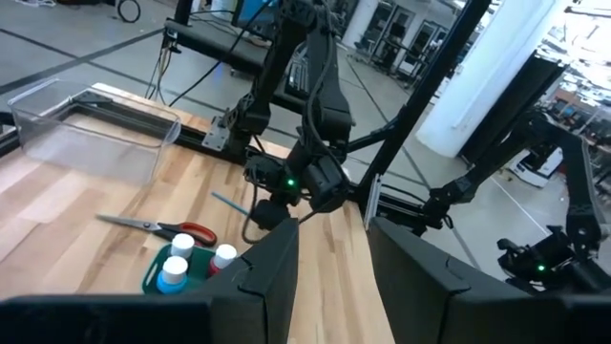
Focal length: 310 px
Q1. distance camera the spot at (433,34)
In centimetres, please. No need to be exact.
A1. ~543 centimetres

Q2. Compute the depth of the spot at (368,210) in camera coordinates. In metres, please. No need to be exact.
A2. ~0.80 metres

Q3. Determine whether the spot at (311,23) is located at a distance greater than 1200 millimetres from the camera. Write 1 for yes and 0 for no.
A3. 0

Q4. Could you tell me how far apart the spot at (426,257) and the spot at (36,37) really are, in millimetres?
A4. ~3936 millimetres

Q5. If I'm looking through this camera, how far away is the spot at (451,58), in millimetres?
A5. ~659 millimetres

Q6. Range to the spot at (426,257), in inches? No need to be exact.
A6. ~3 inches

